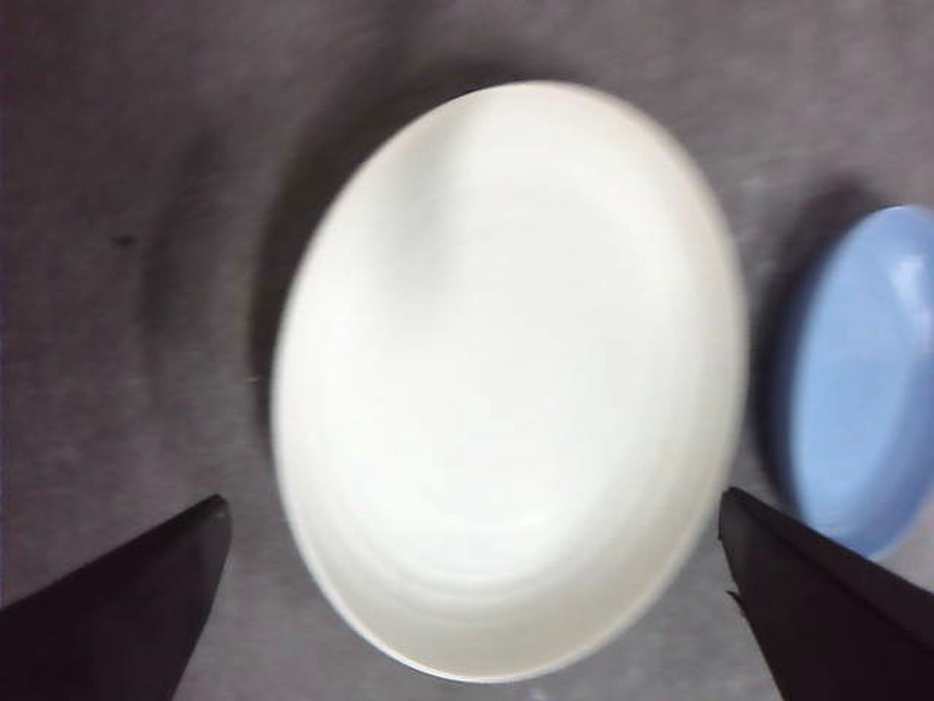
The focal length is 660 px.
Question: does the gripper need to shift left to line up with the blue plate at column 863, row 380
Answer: Nope.

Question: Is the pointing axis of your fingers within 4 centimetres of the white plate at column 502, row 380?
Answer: Yep.

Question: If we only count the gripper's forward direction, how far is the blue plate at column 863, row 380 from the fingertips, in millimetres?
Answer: Roughly 246 millimetres ahead of the tips.

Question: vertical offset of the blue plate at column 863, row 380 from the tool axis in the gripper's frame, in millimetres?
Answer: The up/down move of the end effector in its own frame that lines it up with the blue plate at column 863, row 380 is 78 millimetres down.

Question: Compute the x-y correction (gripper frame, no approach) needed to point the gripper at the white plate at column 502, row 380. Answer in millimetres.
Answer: Move 8 millimetres to the right and 25 millimetres down.

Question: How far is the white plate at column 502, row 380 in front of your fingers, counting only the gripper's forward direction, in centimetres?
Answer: Looks like 12.0 centimetres.

